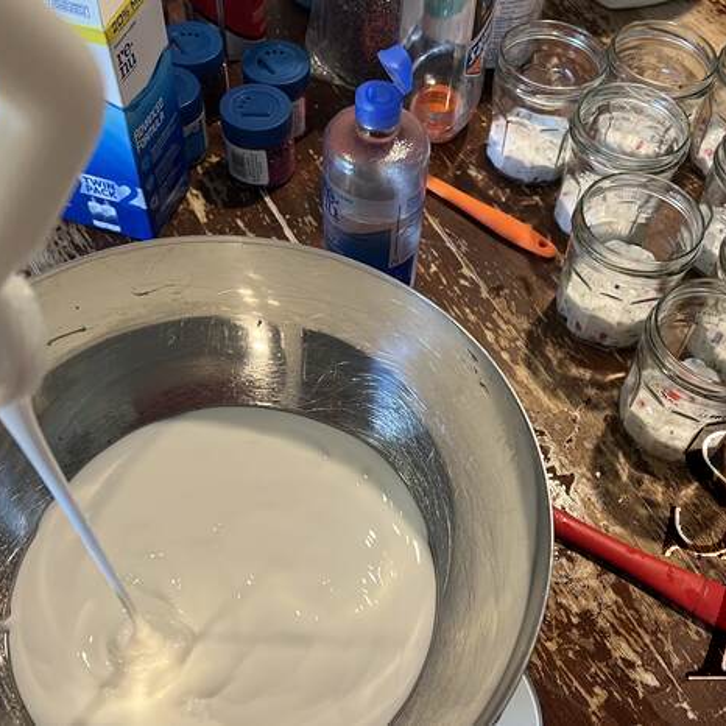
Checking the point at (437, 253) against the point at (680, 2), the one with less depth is the point at (437, 253).
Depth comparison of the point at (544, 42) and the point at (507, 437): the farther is the point at (544, 42).
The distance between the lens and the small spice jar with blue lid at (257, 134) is 29.8 inches.
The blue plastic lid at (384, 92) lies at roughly 26.8 inches from the camera.
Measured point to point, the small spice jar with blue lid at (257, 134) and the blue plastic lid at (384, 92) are 4.2 inches apart.
